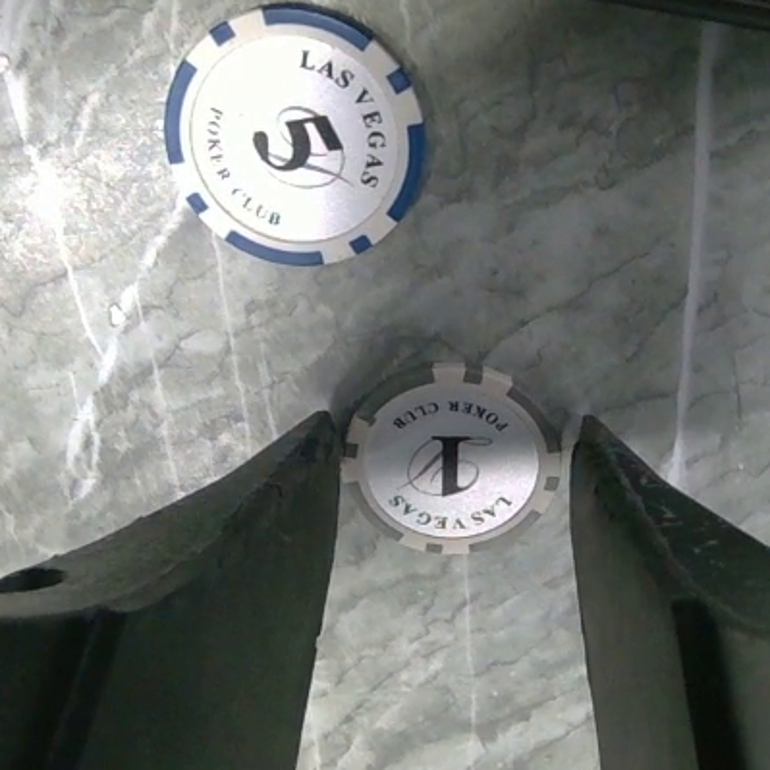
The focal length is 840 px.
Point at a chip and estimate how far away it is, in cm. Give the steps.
Location: (294, 112)
Endpoints: (200, 41), (389, 230)
Apparent size = √((389 − 200)² + (230 − 41)²) = 267 px
True size ≈ 4.0 cm
Distance = focal length × true size ÷ apparent size = 840 × 4.0 ÷ 267 = 12.6 cm
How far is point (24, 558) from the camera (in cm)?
16.2
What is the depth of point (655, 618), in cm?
7.3
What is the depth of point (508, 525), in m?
0.161
